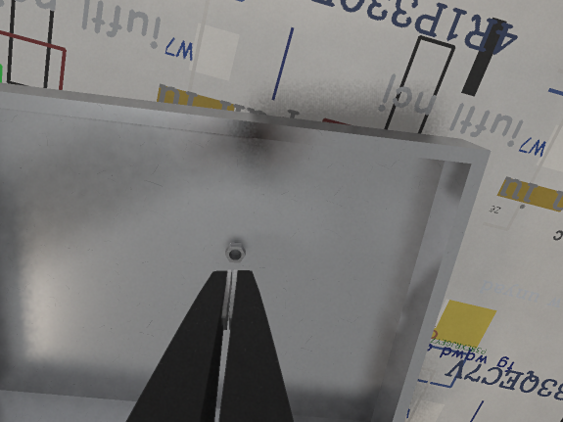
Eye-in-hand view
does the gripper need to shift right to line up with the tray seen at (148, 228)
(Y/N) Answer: N
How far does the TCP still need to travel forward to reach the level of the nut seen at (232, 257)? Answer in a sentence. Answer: To be level with the nut seen at (232, 257), the gripper must still advance 7.1 cm.
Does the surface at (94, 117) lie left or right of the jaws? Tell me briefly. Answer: The surface at (94, 117) lies to the gripper's left.
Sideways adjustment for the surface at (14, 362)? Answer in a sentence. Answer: Centering the tool tip on the surface at (14, 362) calls for a sideways translation of 14.0 cm to the left.
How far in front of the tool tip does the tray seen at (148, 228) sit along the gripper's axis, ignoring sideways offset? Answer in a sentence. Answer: The fingertips would draw level with the tray seen at (148, 228) after a forward move of 7.3 cm.
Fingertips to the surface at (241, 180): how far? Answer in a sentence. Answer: Right now, the surface at (241, 180) is 7.5 cm from the gripper tips.
